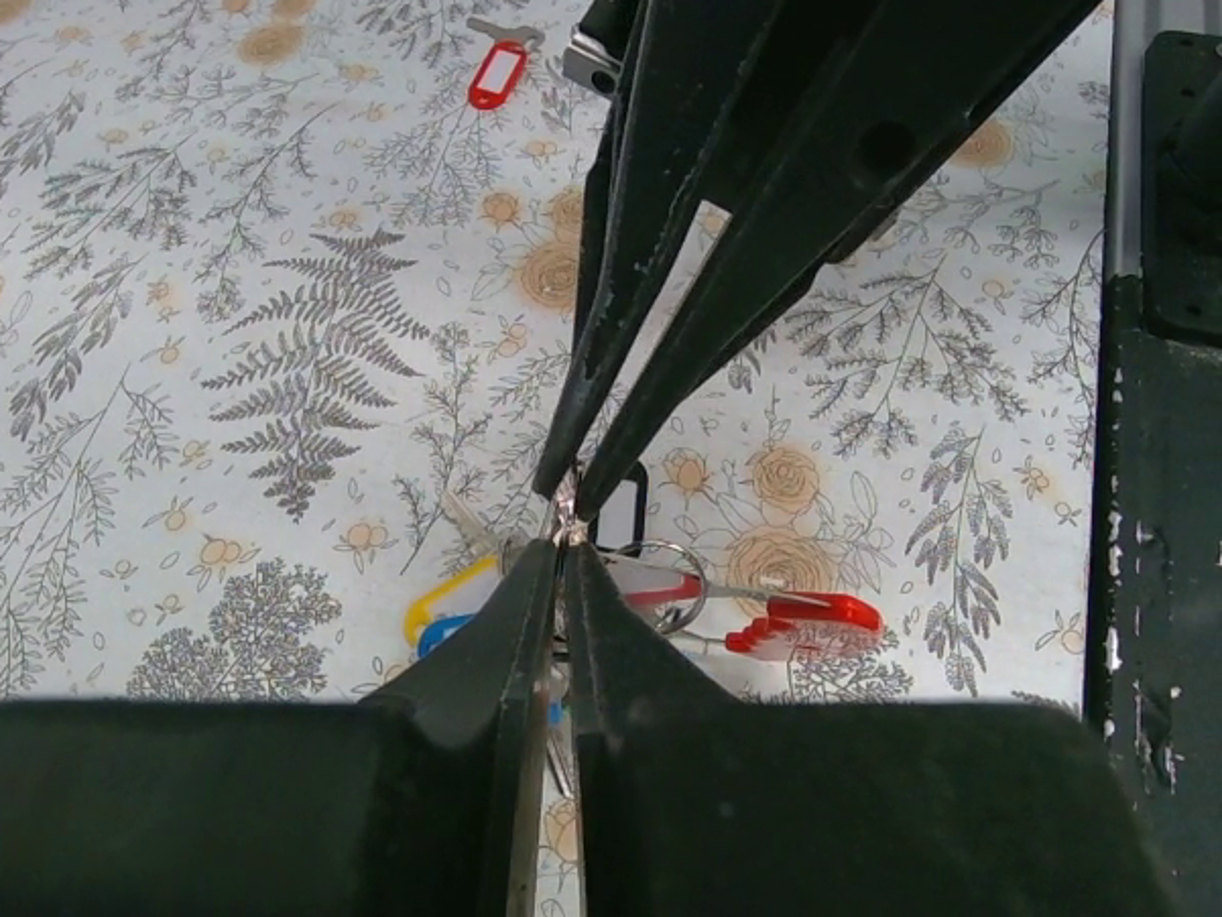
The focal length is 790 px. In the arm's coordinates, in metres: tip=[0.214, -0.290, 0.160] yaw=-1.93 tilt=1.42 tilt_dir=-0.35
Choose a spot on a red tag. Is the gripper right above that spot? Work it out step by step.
Red tag: at (497, 78)
Spot straight below the gripper: (593, 727)
Error right in the image ≈ -0.047 m
Error up in the image ≈ 0.347 m
Image right, in the arm's axes = (cos(yaw), sin(yaw)) = (cos(-1.93), sin(-1.93)) = (-0.352, -0.936)
Image up, in the arm's axes = (-sin(yaw), cos(yaw)) = (0.936, -0.352)
Move = error right × image right + error up × image up = -0.047 × (-0.352, -0.936) + 0.347 × (0.936, -0.352) = (0.341, -0.078) m
New position = tip + move = (0.214, -0.290) + (0.341, -0.078) = (0.555, -0.368) m
Distance to move = √(0.341² + (-0.078)²) = 0.350 m
Lined up (within 0.02 m)? 0.350 ≥ 0.02, so no
